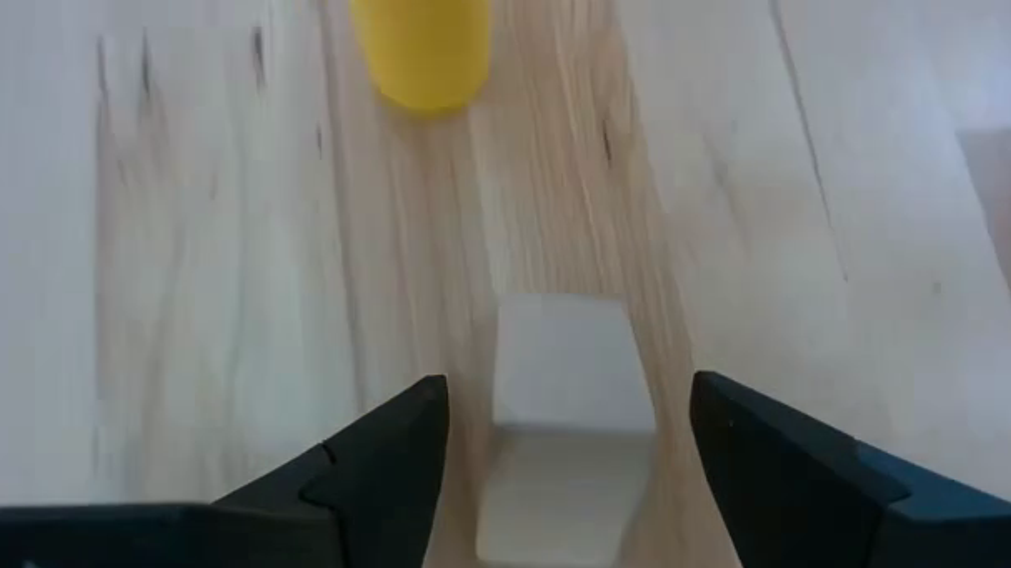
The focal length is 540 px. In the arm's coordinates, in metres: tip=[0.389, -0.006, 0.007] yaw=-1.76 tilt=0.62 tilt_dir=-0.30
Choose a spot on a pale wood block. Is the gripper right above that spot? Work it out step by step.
Pale wood block: at (555, 423)
Where the gripper would land: (565, 402)
Error right in the picture ≈ -0.002 m
Error up in the picture ≈ -0.004 m
Picture right, in the arm's axes = (cos(yaw), sin(yaw)) = (cos(-1.76), sin(-1.76)) = (-0.188, -0.982)
Picture up, in the arm's axes = (-sin(yaw), cos(yaw)) = (0.982, -0.188)
Move = error right × picture right + error up × picture up = -0.002 × (-0.188, -0.982) + (-0.004) × (0.982, -0.188) = (-0.004, 0.003) m
Target = tip + move = (0.389, -0.006) + (-0.004, 0.003) = (0.385, -0.003) m
Distance to move = √((-0.004)² + 0.003²) = 0.005 m
Lined up (within 0.02 m)? 0.005 < 0.02, so yes
